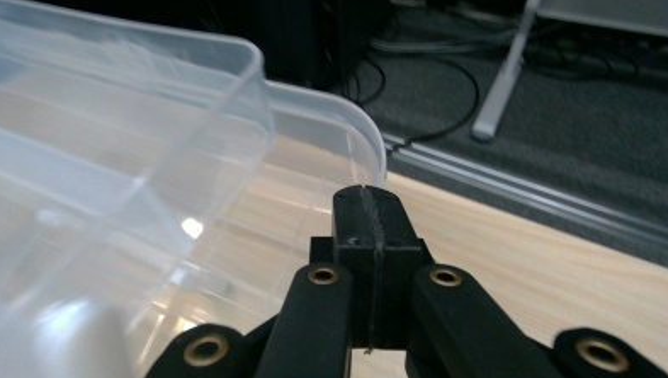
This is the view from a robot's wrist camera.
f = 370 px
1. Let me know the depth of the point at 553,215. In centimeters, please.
107.6 centimeters
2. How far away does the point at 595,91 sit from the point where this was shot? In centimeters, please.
138.6 centimeters
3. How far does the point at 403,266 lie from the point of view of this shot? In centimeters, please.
7.7 centimeters
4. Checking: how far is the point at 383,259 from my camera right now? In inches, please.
3.0 inches
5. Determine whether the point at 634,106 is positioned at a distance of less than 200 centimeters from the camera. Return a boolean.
true
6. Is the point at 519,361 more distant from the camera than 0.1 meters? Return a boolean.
false
